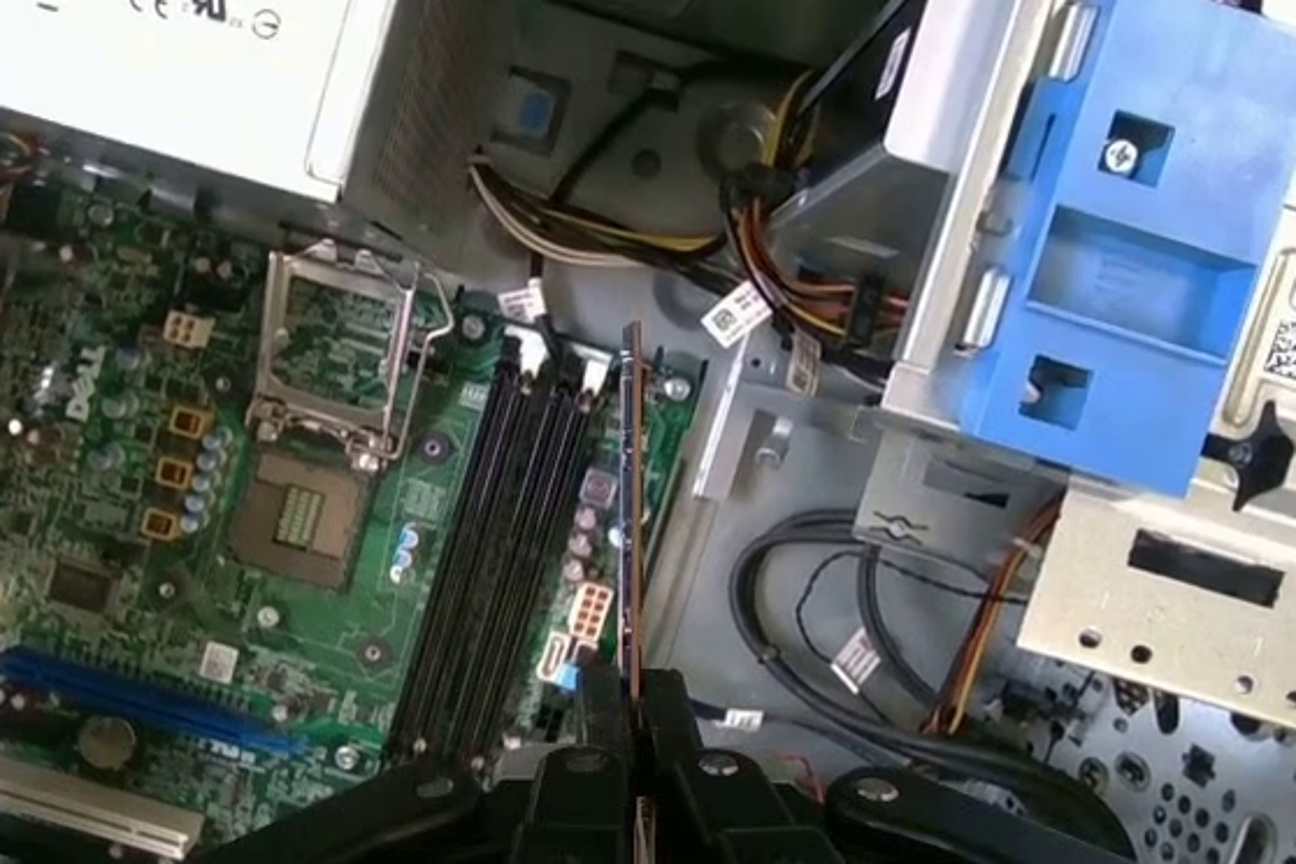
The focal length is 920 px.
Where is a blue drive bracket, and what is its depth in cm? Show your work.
Pixel: (1153, 161)
Endpoints: (1053, 461), (1207, 1)
Apparent span = √((1207 - 1053)² + (461 - 1)²) = 485 px
Physical span ≈ 8.1 cm
Distance from the camera = focal length × physical span / apparent span = 920 × 8.1 / 485 = 15.4 cm
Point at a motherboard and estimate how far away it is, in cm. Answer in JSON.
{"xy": [219, 484], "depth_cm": 31.4}
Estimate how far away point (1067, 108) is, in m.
0.158
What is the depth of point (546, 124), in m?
0.315
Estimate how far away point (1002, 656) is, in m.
0.324
